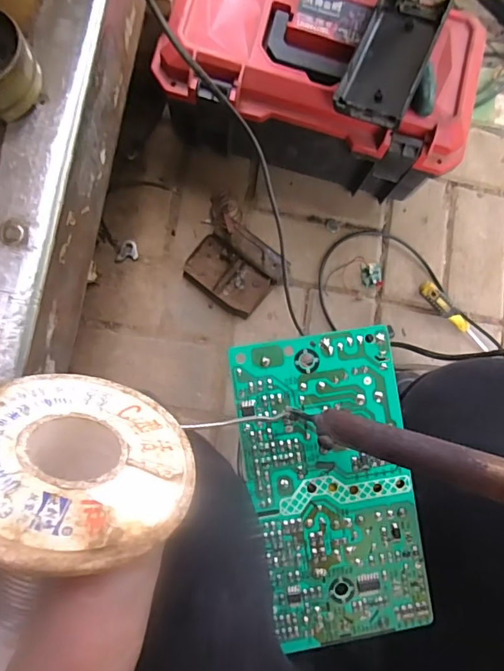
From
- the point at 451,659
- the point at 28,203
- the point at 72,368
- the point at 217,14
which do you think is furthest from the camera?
the point at 72,368

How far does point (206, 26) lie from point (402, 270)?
1.279 feet

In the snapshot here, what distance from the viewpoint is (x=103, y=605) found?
9.4 centimetres

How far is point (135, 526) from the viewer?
0.096 m

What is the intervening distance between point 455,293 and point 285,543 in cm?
59.0

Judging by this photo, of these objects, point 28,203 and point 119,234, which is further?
point 119,234

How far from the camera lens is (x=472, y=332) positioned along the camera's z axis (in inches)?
26.16

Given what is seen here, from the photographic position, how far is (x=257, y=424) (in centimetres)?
18.9

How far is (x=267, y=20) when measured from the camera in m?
0.524

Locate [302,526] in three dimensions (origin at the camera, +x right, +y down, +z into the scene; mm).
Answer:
(20, 76, 187)

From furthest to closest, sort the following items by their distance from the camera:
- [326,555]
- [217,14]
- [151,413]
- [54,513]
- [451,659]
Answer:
1. [217,14]
2. [451,659]
3. [326,555]
4. [151,413]
5. [54,513]

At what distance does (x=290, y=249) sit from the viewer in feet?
2.182

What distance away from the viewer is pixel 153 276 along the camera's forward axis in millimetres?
654

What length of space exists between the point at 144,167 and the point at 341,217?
282 millimetres

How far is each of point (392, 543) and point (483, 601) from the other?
0.122 metres

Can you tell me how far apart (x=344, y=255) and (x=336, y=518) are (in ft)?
1.717

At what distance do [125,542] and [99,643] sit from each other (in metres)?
0.020

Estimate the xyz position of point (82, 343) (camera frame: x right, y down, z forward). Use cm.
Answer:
(-22.2, 1.1, 63.5)

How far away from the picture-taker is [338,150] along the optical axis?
0.594 meters

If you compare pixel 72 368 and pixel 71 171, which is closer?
pixel 71 171

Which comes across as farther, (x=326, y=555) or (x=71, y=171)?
(x=71, y=171)

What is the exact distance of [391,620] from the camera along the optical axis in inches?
7.32

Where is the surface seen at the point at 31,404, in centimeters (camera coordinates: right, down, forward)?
(-5.2, 1.6, 11.3)
